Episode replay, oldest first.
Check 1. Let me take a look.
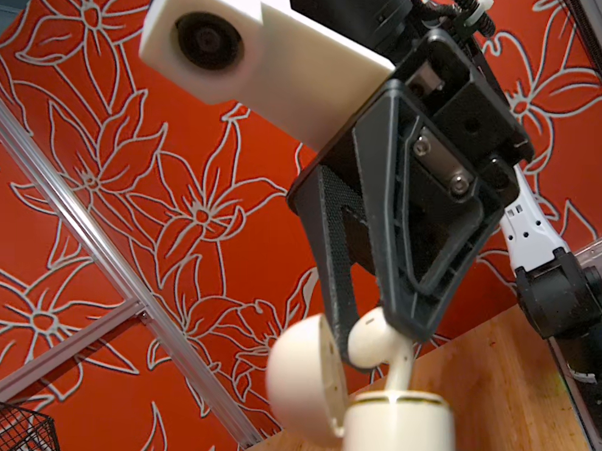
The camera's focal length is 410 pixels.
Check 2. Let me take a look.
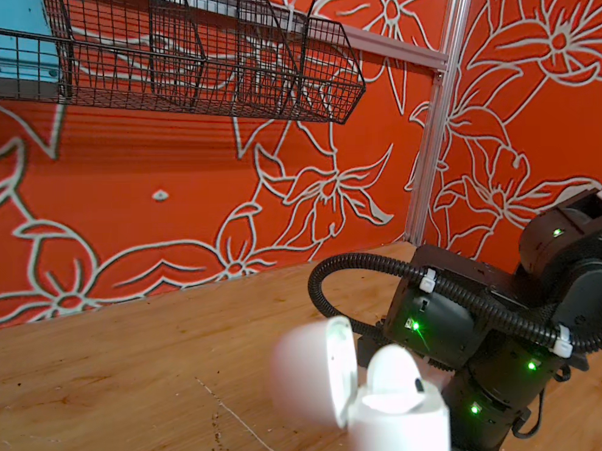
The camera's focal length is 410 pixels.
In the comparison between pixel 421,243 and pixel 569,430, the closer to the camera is pixel 569,430.
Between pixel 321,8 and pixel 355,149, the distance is 24.8 centimetres.
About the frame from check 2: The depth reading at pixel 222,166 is 69.8 centimetres.
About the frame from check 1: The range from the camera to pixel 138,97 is 89.8 centimetres.
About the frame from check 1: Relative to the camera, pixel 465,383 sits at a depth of 58.6 centimetres.
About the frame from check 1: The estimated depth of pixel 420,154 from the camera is 14.4 centimetres.
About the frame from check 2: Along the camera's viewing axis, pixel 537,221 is 26.3 centimetres out.
